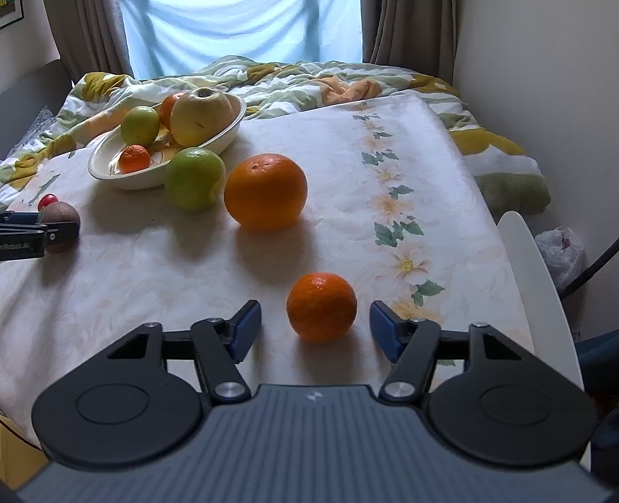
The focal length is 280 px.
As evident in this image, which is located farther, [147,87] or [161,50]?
[161,50]

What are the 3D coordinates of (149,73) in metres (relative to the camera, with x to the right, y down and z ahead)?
(-0.960, -0.966, 1.289)

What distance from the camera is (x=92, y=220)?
0.229 metres

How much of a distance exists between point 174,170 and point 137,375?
0.184 m

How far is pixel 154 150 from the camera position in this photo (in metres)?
0.297

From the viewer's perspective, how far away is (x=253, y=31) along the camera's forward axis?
3.899 ft

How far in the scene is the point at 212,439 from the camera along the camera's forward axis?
0.134 feet

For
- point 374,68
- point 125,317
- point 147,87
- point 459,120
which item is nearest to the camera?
point 125,317

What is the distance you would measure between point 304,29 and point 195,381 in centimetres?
155.1

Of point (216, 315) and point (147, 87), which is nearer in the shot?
point (216, 315)

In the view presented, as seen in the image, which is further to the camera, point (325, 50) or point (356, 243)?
point (325, 50)

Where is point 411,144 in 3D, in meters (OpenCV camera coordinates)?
(0.104, -0.099, 0.282)

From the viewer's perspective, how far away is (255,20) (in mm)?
1143

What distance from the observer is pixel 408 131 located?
11.80 inches

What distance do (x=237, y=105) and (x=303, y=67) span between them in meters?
0.844

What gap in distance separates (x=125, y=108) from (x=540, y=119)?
129.3cm

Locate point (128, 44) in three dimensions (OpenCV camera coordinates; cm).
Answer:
(-101.6, -106.7, 107.0)

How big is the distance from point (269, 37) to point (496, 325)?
156.0cm

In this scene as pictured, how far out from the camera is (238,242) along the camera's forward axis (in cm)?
20.2

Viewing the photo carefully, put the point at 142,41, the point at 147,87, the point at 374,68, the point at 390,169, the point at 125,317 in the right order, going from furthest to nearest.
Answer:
the point at 142,41 > the point at 374,68 > the point at 147,87 > the point at 390,169 > the point at 125,317

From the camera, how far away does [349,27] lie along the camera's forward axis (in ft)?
3.867

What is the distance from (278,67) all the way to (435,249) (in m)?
1.149

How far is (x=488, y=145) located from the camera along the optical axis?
437 mm
